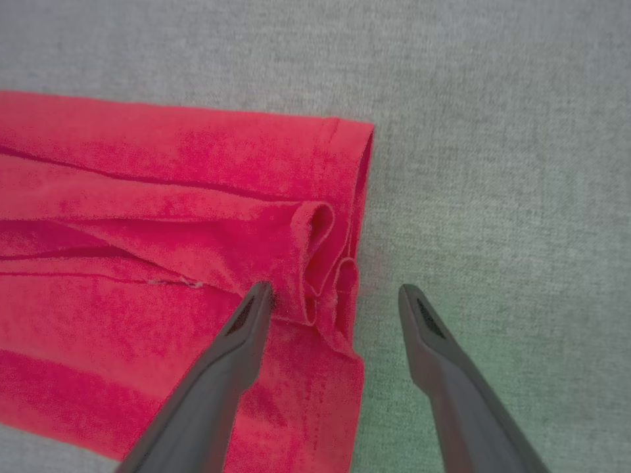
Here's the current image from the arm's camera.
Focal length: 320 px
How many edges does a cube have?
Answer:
Twelve edges
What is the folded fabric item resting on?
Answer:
The folded fabric item is resting on a plain, grey-green surface.
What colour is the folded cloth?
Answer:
The folded cloth is bright red.
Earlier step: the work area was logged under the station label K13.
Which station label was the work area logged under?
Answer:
K13
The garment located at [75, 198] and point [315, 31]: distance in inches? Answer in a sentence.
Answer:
The distance of the garment located at [75, 198] from point [315, 31] is about 4.6 inches.
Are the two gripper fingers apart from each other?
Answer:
Yes, they are apart.
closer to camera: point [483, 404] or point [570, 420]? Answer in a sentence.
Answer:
Between point [483, 404] and point [570, 420], the one that comes first in depth is point [483, 404].
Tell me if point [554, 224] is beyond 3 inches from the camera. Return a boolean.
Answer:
true
